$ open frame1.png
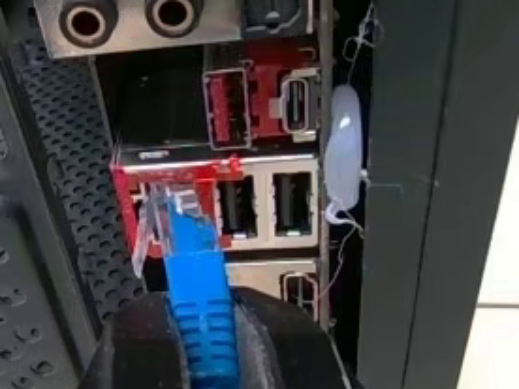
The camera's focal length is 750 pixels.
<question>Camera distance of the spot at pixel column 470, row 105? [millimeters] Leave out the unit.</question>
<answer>102</answer>
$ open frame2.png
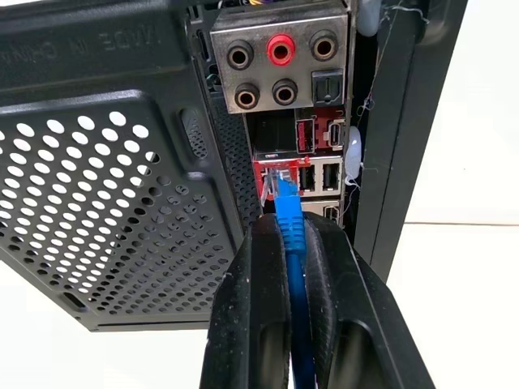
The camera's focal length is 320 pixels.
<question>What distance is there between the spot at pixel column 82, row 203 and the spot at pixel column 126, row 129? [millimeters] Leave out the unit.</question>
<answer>43</answer>
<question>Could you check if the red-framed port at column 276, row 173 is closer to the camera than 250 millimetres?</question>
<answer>Yep.</answer>
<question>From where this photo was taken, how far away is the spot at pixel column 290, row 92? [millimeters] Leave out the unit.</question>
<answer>95</answer>
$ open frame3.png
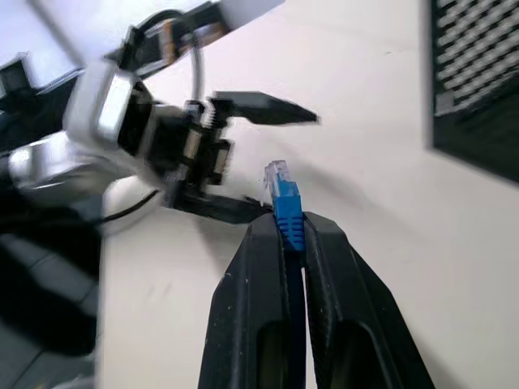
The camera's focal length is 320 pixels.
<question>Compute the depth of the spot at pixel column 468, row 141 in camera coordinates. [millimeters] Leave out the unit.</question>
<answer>206</answer>
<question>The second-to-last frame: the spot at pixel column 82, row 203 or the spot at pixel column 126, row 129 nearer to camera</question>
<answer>spot at pixel column 126, row 129</answer>
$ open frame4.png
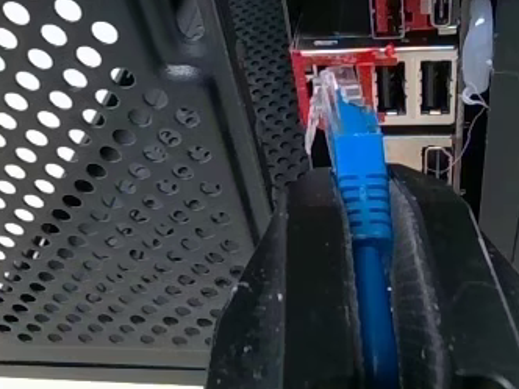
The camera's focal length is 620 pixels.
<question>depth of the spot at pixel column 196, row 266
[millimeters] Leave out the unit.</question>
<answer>171</answer>
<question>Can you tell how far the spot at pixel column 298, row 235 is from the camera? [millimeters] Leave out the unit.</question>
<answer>72</answer>
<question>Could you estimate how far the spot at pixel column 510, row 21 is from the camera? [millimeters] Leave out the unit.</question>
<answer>97</answer>
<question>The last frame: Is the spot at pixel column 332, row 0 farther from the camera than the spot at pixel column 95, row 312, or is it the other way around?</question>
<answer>spot at pixel column 95, row 312</answer>
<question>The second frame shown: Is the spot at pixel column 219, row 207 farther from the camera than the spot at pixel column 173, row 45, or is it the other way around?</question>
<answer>spot at pixel column 219, row 207</answer>
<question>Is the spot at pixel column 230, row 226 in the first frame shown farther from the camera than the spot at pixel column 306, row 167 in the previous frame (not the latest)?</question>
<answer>Nope.</answer>
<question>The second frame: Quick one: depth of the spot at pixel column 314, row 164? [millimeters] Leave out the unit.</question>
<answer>114</answer>
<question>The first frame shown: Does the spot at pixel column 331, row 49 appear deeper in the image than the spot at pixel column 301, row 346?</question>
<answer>Yep.</answer>
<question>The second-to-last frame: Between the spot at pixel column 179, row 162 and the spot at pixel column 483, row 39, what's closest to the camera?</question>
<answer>spot at pixel column 483, row 39</answer>
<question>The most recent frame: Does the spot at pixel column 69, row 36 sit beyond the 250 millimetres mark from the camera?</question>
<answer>Nope.</answer>
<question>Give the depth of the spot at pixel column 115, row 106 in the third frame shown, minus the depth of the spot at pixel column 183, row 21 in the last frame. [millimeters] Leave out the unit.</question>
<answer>60</answer>
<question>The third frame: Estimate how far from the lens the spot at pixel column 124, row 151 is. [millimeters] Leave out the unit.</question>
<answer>188</answer>
